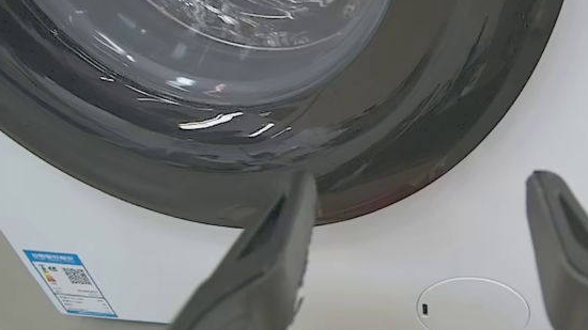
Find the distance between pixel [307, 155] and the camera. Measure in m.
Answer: 0.396 meters
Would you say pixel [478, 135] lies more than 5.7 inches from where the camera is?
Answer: yes
